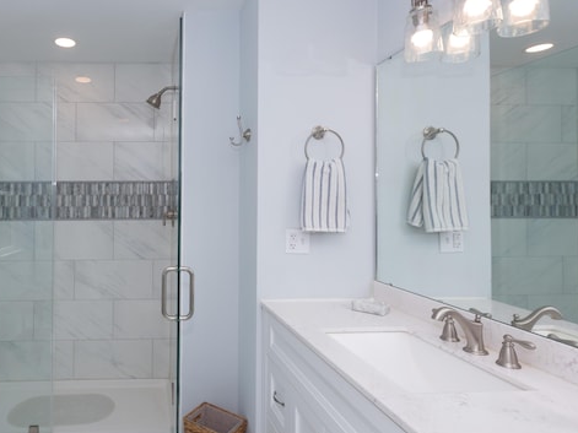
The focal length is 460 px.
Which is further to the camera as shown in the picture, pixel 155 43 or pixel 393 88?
pixel 155 43

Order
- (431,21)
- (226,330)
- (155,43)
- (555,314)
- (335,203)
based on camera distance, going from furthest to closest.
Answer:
(155,43), (226,330), (335,203), (431,21), (555,314)

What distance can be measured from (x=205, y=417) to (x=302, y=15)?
6.92ft

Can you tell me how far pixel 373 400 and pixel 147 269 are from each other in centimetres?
279

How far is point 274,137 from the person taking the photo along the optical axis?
84.8 inches

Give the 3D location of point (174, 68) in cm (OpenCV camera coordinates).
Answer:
(-81, -105, 322)

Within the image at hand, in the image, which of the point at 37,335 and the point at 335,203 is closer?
the point at 335,203

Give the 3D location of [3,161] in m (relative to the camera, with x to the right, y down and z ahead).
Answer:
(-1.71, -0.33, 2.62)

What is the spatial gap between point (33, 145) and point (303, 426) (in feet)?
7.32

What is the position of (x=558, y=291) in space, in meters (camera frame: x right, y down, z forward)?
(0.72, 0.20, 1.27)

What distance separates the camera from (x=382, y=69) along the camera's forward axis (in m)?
2.22

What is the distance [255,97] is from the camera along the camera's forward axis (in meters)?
2.18

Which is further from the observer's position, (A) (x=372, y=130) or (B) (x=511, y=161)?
(A) (x=372, y=130)

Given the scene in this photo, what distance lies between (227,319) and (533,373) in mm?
1632

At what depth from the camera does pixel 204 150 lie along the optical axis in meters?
2.53

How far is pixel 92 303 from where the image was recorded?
3405 mm

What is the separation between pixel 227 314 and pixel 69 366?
166 cm

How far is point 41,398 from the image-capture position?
2646 mm

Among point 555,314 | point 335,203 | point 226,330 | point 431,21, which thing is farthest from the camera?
point 226,330

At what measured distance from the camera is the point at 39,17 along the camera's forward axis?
2574 mm

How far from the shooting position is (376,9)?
228 cm

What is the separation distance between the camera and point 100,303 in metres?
3.41

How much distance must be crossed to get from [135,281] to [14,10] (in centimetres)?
196
